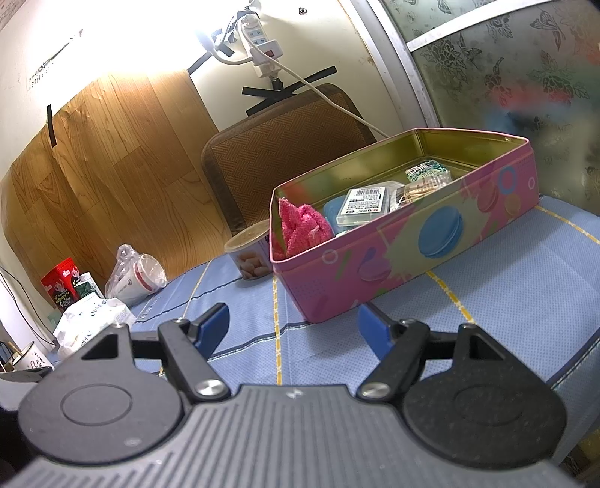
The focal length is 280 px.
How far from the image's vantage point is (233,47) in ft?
1.685

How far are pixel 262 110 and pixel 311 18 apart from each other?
27.4cm

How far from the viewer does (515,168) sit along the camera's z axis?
0.656 feet

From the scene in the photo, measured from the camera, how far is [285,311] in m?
0.284

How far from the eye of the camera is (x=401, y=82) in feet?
1.786

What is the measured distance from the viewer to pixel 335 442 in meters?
0.038

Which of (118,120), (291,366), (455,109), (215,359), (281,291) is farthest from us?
(118,120)

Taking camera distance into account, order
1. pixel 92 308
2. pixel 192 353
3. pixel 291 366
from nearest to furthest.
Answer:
1. pixel 192 353
2. pixel 291 366
3. pixel 92 308

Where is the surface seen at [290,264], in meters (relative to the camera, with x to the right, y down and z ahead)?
(-0.002, 0.019, 0.226)

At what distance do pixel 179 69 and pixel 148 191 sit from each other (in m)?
0.295

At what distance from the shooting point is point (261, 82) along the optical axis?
1.803ft

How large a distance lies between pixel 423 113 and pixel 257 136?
395mm

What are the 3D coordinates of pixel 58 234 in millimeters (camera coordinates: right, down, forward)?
(-657, -17, 581)

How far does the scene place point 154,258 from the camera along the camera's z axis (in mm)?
611

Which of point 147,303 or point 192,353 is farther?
point 147,303

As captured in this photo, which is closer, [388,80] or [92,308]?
[92,308]

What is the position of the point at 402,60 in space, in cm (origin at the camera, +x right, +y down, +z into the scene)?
(25.4, -41.4, 51.1)

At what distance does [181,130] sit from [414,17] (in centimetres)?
56.0

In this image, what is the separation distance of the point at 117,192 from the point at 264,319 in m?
0.531

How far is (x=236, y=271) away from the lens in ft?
1.479

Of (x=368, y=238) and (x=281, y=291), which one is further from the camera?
(x=281, y=291)

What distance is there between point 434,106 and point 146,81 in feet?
2.168

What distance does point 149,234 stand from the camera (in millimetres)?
625
